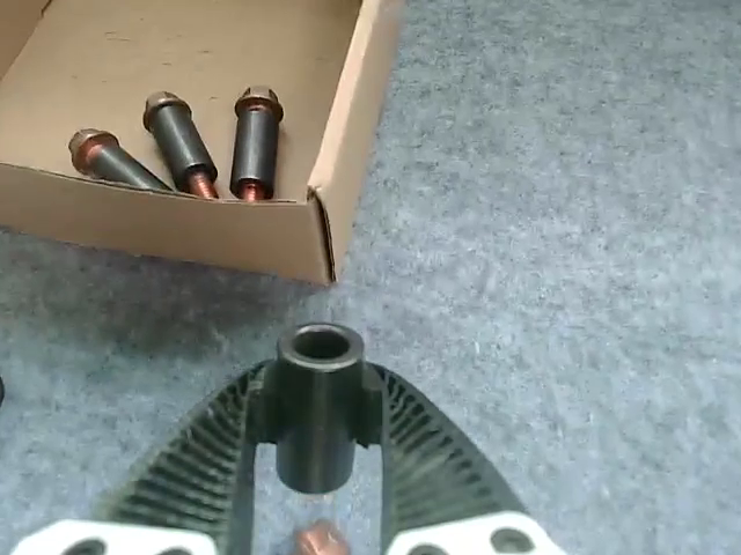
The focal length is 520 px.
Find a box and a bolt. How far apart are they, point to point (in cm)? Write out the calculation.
Box: pixel (83, 63), depth ≈ 25.0 cm
Bolt: pixel (168, 115), depth ≈ 22.2 cm
Offset in the image plane ≈ 6.2 cm
Depth offset = 25.0 − 22.2 = 2.8 cm
Distance = √(offset in the image plane² + depth offset²) = √(6.2² + 2.8²) = 6.8 cm
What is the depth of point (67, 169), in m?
0.22
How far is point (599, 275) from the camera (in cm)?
20.4
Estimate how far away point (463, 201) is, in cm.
21.9
